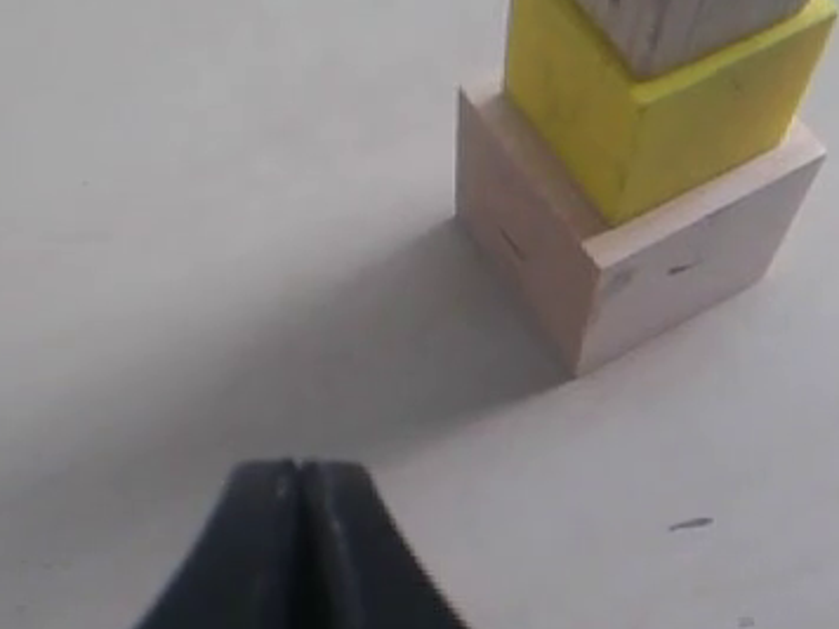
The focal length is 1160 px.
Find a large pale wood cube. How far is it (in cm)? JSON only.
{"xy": [602, 286], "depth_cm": 34.0}
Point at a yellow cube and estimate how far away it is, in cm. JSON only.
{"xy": [639, 140], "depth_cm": 30.2}
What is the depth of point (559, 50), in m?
0.323
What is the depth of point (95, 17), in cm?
50.8
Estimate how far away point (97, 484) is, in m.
0.399
